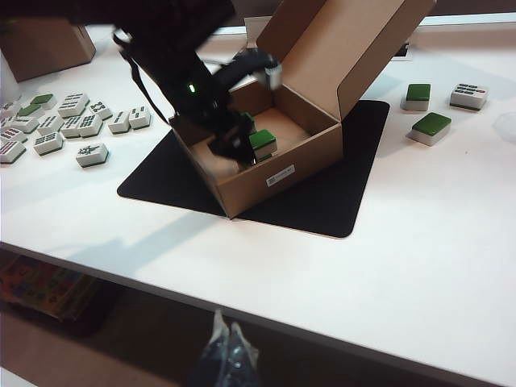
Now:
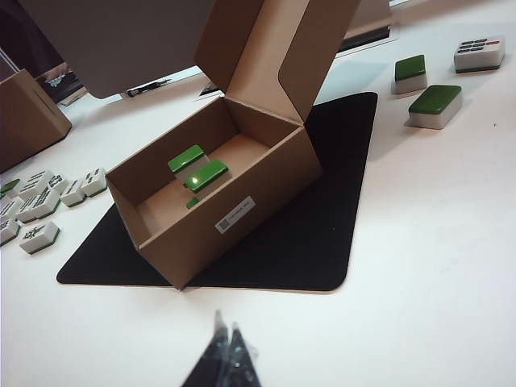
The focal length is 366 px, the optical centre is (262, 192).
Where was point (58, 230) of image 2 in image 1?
[107, 152]
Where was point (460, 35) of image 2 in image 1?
[459, 74]
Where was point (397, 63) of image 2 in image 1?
[410, 85]
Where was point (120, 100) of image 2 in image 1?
hidden
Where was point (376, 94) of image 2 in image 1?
[388, 105]
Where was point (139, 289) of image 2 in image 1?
[196, 212]
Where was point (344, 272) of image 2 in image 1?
[351, 228]
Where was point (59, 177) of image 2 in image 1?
[101, 104]
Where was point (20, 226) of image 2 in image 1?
[63, 140]
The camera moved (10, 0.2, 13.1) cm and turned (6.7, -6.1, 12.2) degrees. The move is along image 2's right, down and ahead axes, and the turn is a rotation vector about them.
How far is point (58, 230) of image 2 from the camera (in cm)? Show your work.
In image 1: (107, 152)
Lens distortion: small
With the camera's turn undone = (107, 152) rotated by (-6.7, 6.1, -12.2) degrees = (151, 224)
Shift in x = 151 - 58 = 93 px
Pixels from centre = 151 - 262 = -111 px
Depth = (focal length × move right - pixels from centre × move ahead) / shift = (366 × 10 - (-111) × 13.1) / 93 = (3660 - (-1454.1)) / 93 = 5114.1 / 93 = 55.0 cm
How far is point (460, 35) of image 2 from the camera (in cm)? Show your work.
In image 1: (459, 74)
Lens distortion: small
With the camera's turn undone = (459, 74) rotated by (-6.7, 6.1, -12.2) degrees = (477, 70)
Shift in y = 70 - 35 = 35 px
Pixels from centre = 70 - 192 = -122 px
Depth = (focal length × move down - pixels from centre × move ahead) / shift = (366 × 0.2 - (-122) × 13.1) / 35 = (73.2 - (-1598.2)) / 35 = 1671.4 / 35 = 47.8 cm
